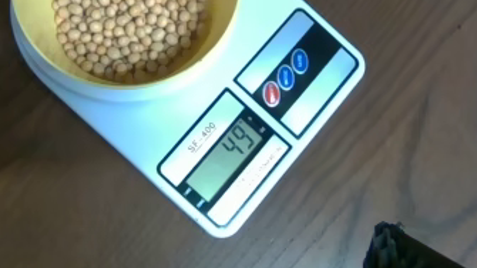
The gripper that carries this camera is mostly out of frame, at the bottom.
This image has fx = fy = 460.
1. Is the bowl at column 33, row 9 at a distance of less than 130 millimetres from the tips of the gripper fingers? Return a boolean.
false
